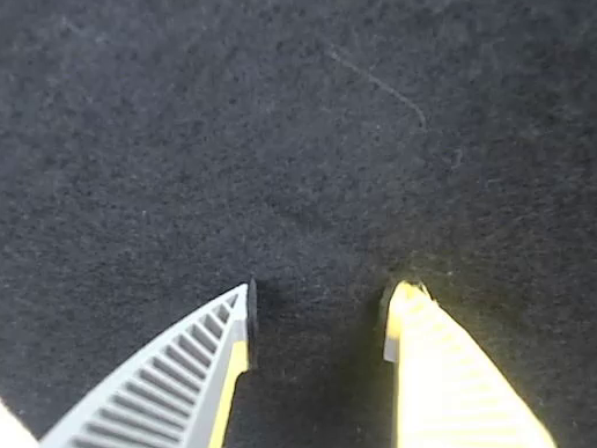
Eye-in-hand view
Tell me which of pixel <530, 439> and pixel <134, 140> is more distant from the lens.
1: pixel <134, 140> 2: pixel <530, 439>
1
Distance of pixel <274, 203> from camera < 20 cm?
1: Yes 2: No
1
Tell me how far into the scene pixel <366, 152> sits, measured from the camera.
1: 14.3 cm 2: 7.6 cm
1
In this photo, does pixel <81, 14> lie less than 30 cm from the point the shot was taken from?
1: Yes 2: No
1
